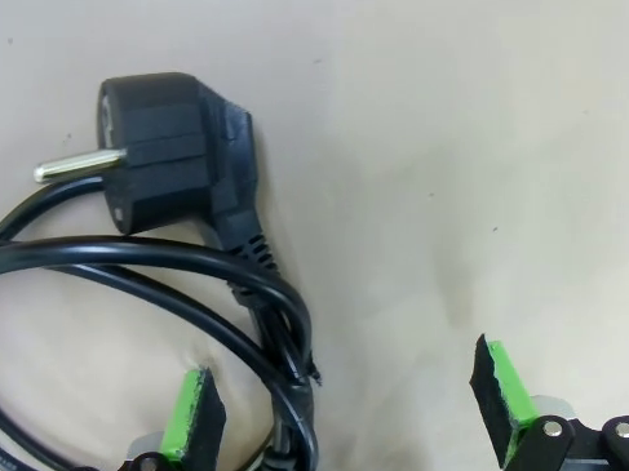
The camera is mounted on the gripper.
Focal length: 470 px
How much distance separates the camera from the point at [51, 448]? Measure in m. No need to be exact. 0.17
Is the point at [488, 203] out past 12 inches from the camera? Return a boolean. False
